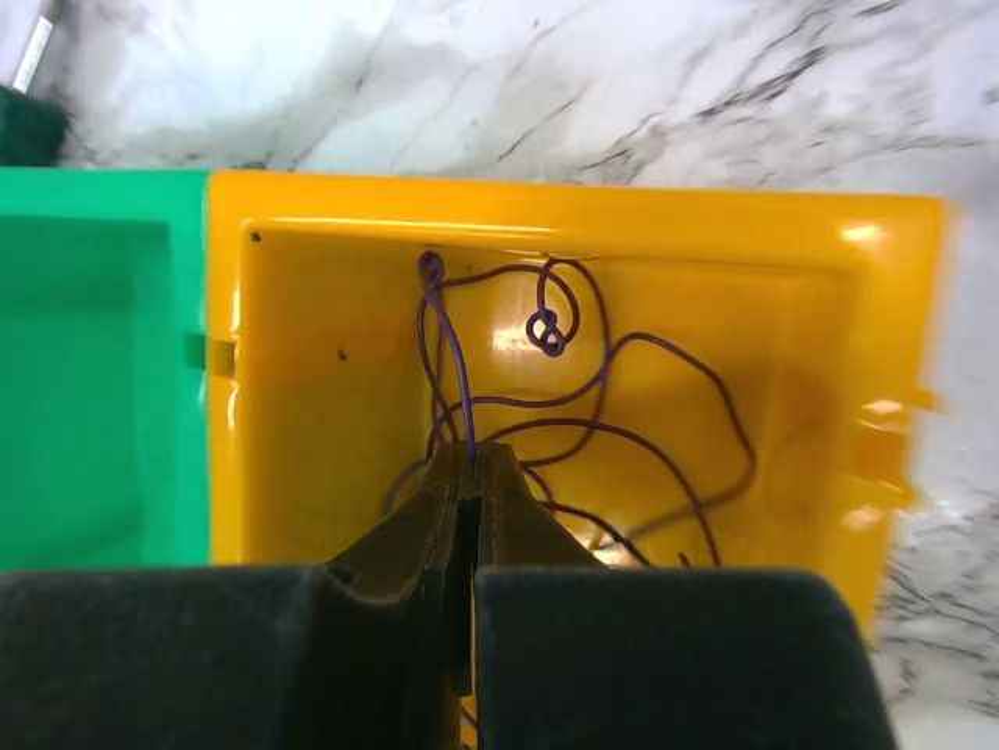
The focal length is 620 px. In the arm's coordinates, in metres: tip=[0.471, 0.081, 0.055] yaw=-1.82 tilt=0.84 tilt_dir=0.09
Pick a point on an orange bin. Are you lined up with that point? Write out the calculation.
Orange bin: at (799, 296)
Where the gripper would land, going straight down: (520, 436)
Error right in the picture ~ 0.073 m
Error up in the picture ~ 0.039 m
Picture right, in the arm's axes = (cos(yaw), sin(yaw)) = (cos(-1.82), sin(-1.82)) = (-0.247, -0.969)
Picture up, in the arm's axes = (-sin(yaw), cos(yaw)) = (0.969, -0.247)
Move = error right * picture right + error up * picture up = 0.073 * (-0.247, -0.969) + 0.039 * (0.969, -0.247) = (0.020, -0.080) m
Goal = tip + move = (0.471, 0.081) + (0.020, -0.080) = (0.491, 0.001) m
Length of the move = sqrt(0.020**2 + (-0.080)**2) = 0.082 m
Lined up (within 0.02 m)? 0.082 >= 0.02, so no
